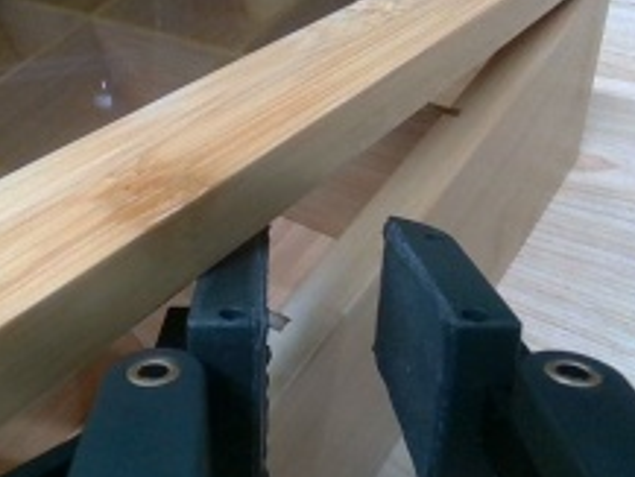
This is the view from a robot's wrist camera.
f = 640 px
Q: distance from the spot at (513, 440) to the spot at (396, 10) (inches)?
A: 3.8in
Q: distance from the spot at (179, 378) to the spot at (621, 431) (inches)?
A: 1.7in
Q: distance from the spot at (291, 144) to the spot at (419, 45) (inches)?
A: 1.6in
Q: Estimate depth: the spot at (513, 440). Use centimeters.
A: 7.2cm
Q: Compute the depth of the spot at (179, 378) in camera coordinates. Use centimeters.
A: 6.6cm
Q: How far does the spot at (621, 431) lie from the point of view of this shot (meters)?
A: 0.063m
